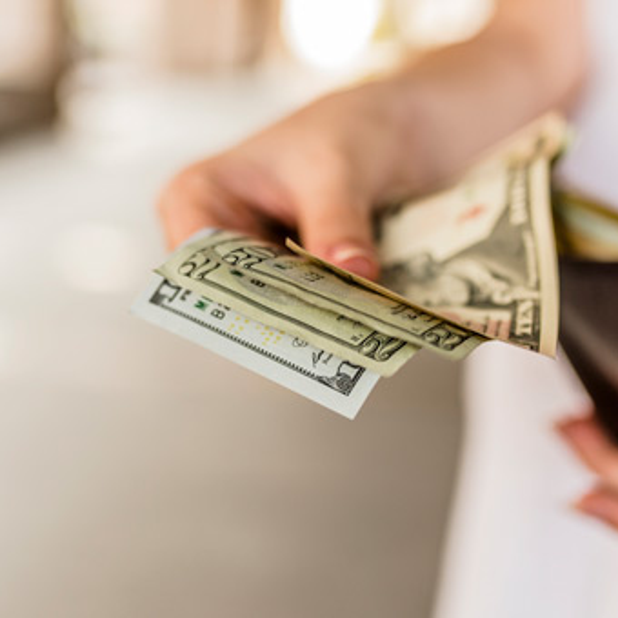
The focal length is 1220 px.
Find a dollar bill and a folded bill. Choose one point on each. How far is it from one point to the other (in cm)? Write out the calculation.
Dollar bill: pixel (346, 293), depth ~ 30.6 cm
Folded bill: pixel (275, 304), depth ~ 30.5 cm
Difference in the image plane ~ 1.8 cm
Depth difference = 30.6 - 30.5 = 0.1 cm
Total distance = sqrt(difference in the image plane**2 + depth difference**2) = sqrt(1.8**2 + 0.1**2) = 1.8 cm
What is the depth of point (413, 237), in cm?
39.4
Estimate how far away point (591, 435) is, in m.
0.441
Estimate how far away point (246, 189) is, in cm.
36.6
